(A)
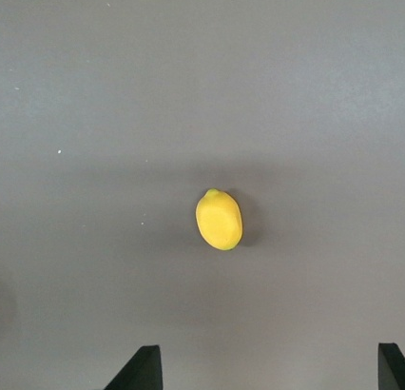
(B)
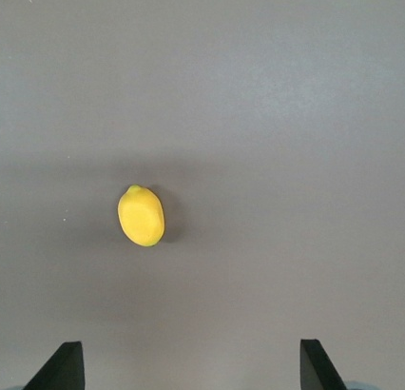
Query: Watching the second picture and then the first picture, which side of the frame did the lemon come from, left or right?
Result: left
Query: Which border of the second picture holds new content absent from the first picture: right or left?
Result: right
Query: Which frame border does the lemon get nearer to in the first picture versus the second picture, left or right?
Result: right
